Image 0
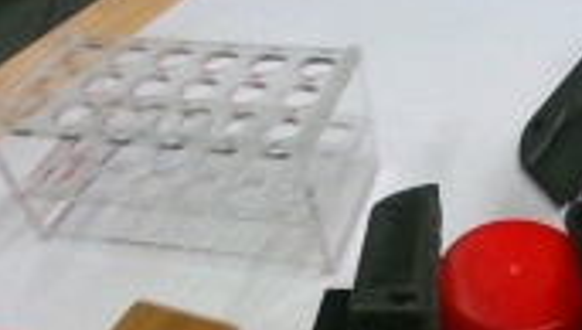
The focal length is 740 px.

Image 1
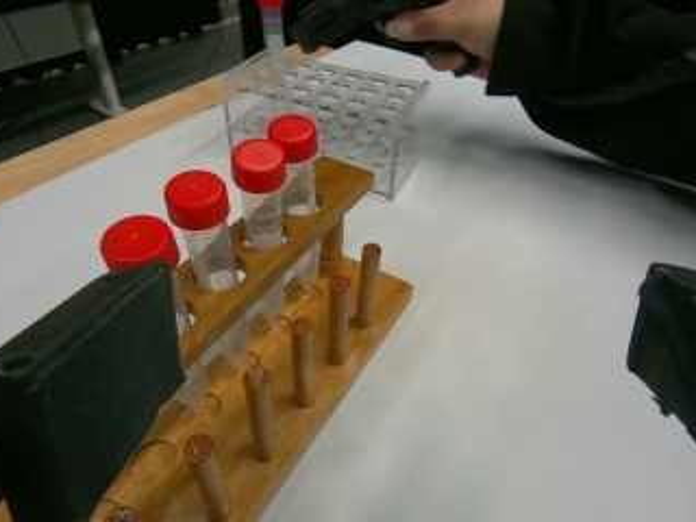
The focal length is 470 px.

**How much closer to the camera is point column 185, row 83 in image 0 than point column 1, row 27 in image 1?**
108.3 centimeters

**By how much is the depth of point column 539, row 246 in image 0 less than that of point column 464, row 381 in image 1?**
17.3 centimeters

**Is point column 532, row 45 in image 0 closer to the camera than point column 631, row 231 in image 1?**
no

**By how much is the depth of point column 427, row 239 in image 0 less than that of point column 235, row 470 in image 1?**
11.6 centimeters

